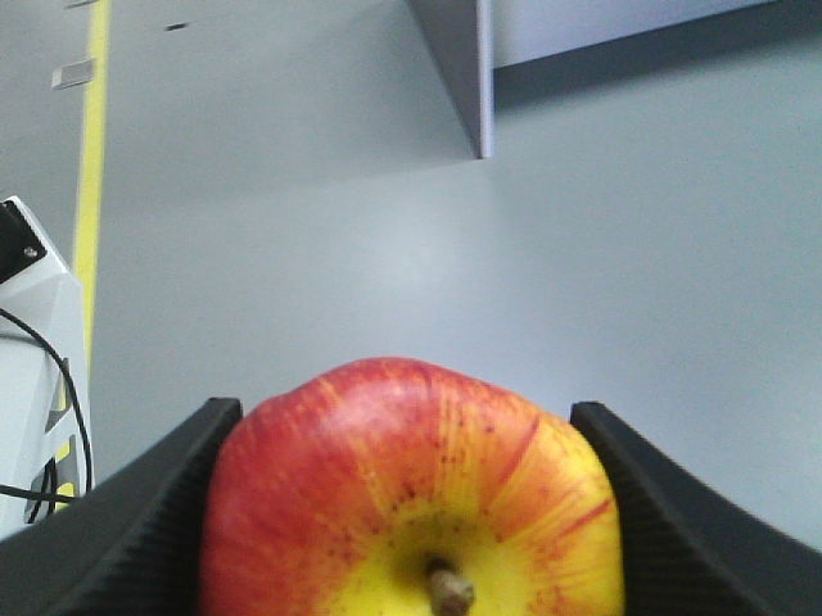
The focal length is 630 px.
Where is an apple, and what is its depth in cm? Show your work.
Location: (398, 487)
Opposite edges: (209, 487), (610, 487)
Span in the image = 610 - 209 = 401 px
True span ≈ 6.2 cm
Distance = focal length × true span / span in the image = 630 × 6.2 / 401 = 9.7 cm
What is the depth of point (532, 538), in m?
0.09
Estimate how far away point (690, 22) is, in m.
1.74
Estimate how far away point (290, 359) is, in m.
1.27
